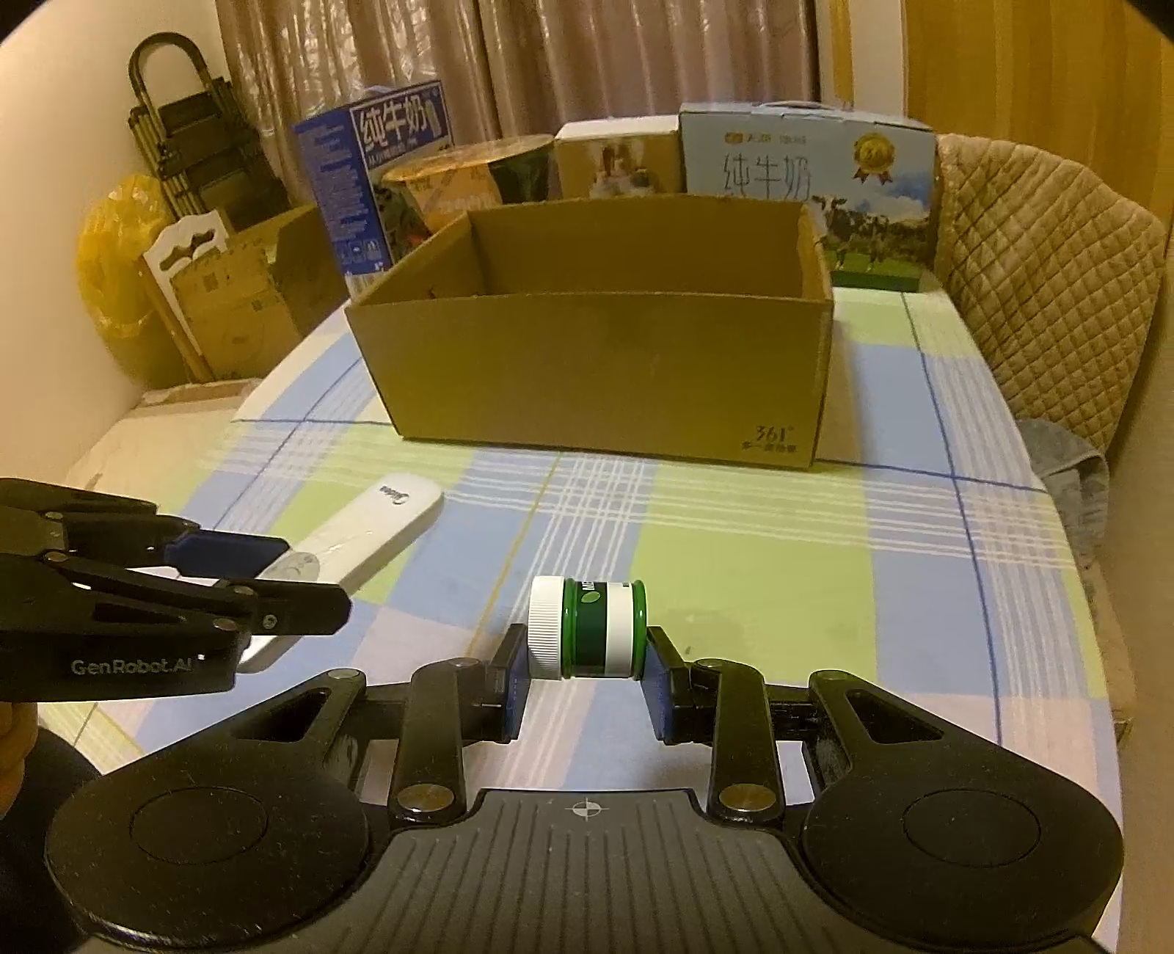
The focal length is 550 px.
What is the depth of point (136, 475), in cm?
101.1
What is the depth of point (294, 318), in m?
1.113
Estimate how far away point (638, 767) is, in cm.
23.8
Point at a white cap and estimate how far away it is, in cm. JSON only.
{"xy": [544, 624], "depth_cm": 12.9}
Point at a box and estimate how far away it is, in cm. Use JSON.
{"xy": [670, 326], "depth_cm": 30.1}
